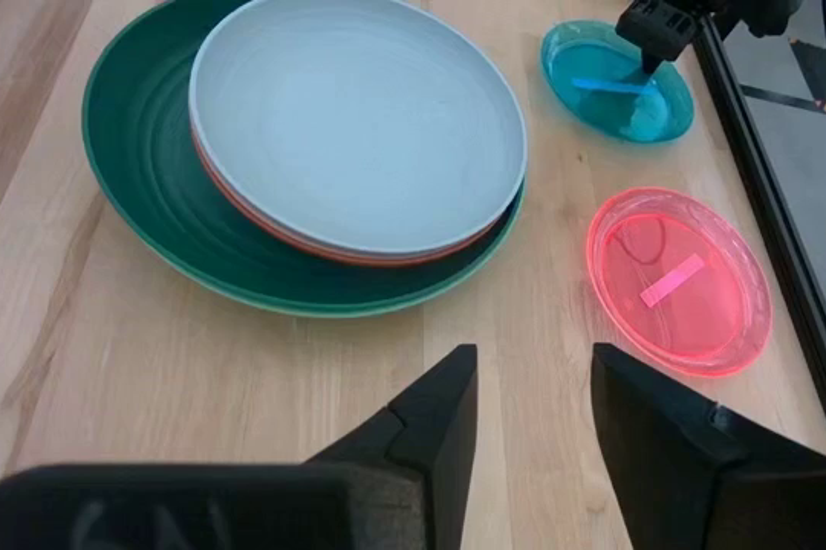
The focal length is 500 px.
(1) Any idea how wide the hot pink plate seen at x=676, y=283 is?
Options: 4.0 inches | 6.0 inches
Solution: 6.0 inches
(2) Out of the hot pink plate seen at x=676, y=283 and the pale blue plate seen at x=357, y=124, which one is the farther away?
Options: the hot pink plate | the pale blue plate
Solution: the hot pink plate
